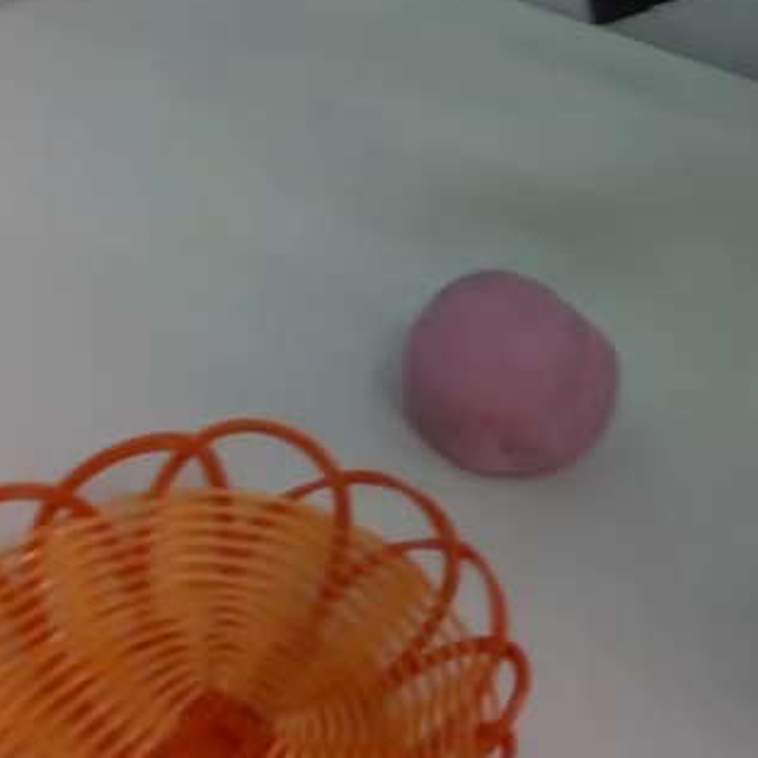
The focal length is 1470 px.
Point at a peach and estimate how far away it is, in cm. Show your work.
Position in the image: (509, 371)
Edge pixels: (421, 312), (591, 448)
Apparent size = √((591 - 421)² + (448 - 312)²) = 218 px
Real size ≈ 6.2 cm
Distance = focal length · real size / apparent size = 1470 · 6.2 / 218 = 41.8 cm
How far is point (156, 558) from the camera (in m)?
0.332
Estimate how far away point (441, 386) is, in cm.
40.9
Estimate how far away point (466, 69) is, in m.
0.713
